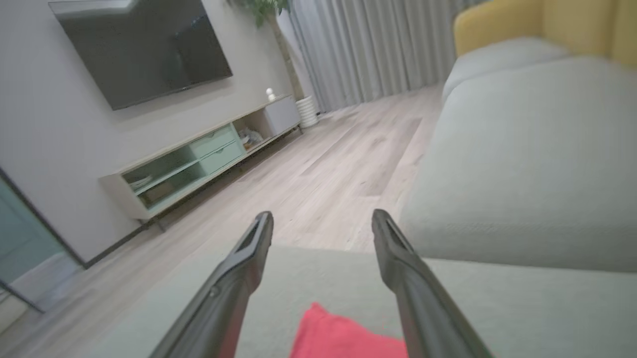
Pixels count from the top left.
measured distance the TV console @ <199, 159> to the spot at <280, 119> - 107 cm
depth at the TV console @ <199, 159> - 196 cm
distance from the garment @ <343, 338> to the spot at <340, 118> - 317 cm
